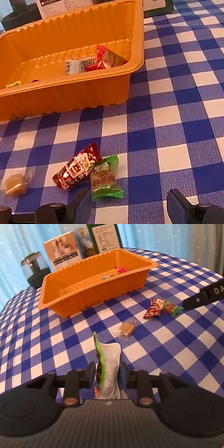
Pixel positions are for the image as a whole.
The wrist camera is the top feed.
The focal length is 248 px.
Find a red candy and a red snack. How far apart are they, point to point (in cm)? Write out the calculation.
Red candy: pixel (77, 171), depth ~ 21.4 cm
Red snack: pixel (105, 59), depth ~ 29.6 cm
Offset across the image ~ 12.6 cm
Depth offset = 29.6 - 21.4 = 8.2 cm
Distance = sqrt(offset across the image**2 + depth offset**2) = sqrt(12.6**2 + 8.2**2) = 15.0 cm
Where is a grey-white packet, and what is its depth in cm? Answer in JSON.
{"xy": [79, 65], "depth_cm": 32.4}
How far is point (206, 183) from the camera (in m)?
0.195
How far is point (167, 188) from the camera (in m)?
0.201
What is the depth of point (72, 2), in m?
0.497
